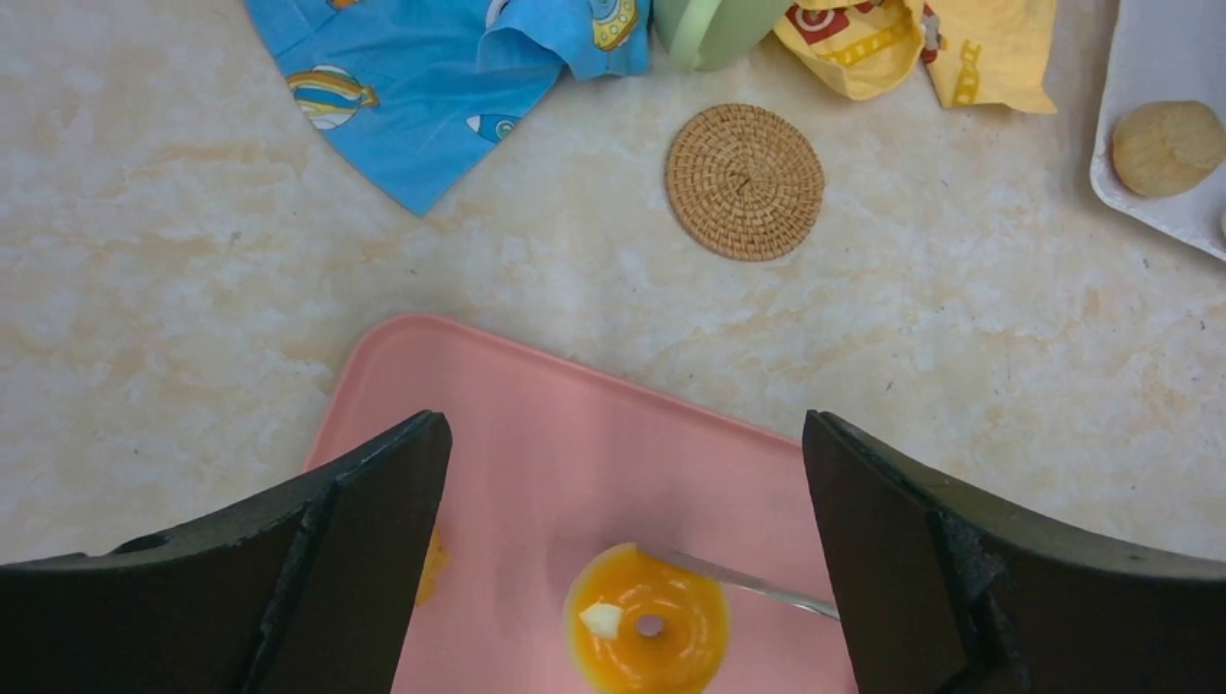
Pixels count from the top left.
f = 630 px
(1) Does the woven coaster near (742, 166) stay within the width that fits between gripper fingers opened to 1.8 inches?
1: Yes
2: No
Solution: 2
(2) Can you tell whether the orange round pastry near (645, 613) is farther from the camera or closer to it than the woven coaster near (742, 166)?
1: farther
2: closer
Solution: 2
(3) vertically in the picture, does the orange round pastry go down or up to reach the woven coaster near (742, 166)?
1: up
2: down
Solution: 1
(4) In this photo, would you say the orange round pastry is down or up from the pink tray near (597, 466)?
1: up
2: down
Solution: 2
